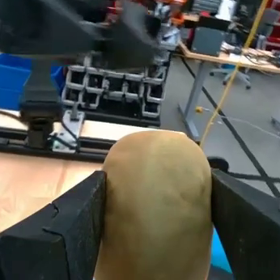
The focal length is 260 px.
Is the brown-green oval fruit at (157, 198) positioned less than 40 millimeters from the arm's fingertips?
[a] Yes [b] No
a

